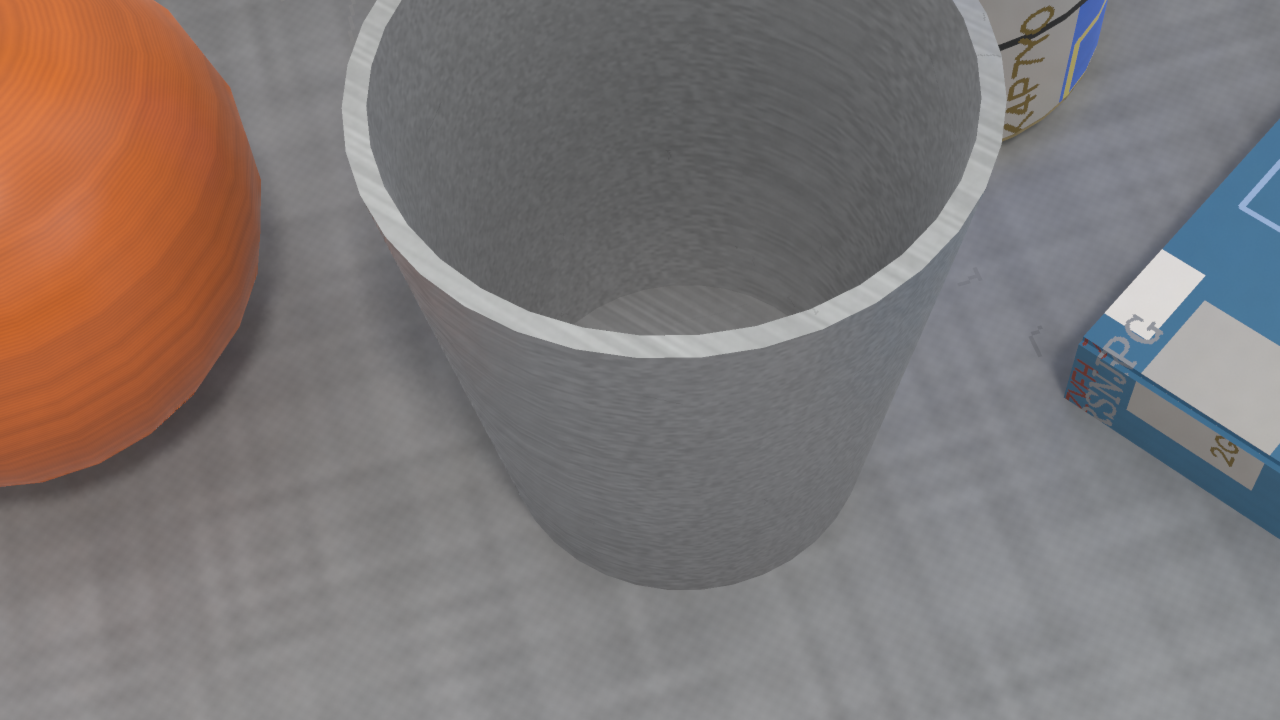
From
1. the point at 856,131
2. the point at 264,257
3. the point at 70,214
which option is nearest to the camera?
the point at 70,214

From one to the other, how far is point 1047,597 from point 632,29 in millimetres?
104

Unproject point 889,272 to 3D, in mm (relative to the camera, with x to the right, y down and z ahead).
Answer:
(28, -10, 212)

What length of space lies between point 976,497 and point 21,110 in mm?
150

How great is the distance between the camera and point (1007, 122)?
31.8cm

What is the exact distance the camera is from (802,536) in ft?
0.909

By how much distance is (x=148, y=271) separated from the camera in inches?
10.02

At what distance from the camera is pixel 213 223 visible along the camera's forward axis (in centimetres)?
26.4

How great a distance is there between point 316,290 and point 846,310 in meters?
0.132

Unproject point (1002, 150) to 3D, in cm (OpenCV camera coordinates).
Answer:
(6.3, -3.6, 32.6)

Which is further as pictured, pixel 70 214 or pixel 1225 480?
pixel 1225 480

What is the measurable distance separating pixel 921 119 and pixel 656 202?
57mm

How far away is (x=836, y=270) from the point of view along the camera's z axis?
287 millimetres

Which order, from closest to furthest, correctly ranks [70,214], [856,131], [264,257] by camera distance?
[70,214]
[856,131]
[264,257]

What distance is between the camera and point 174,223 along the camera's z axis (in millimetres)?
257

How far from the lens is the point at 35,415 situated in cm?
25.6

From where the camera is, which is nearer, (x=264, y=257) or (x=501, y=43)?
(x=501, y=43)

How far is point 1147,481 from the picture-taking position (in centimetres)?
28.9

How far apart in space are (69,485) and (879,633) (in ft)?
0.423

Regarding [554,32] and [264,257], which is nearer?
[554,32]

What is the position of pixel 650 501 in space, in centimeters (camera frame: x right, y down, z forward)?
(0.1, 1.9, 24.9)

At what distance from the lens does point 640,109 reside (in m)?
0.280

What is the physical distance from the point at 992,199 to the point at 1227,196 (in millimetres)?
40
